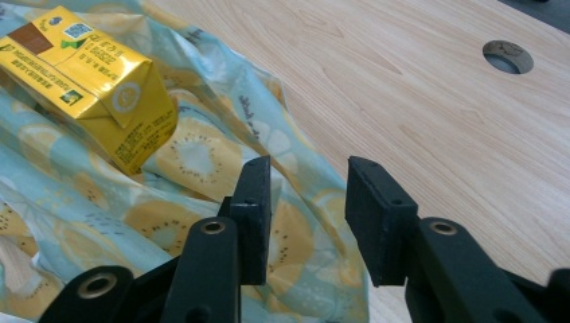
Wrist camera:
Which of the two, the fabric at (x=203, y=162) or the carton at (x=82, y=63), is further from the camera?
the fabric

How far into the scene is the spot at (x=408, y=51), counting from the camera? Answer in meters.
0.294 meters

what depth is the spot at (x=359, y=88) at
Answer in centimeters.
26.8 centimeters

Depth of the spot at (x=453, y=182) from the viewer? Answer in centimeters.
22.4 centimeters

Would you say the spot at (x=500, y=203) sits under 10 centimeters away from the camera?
no

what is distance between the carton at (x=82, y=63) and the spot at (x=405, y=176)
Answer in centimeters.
21.2 centimeters

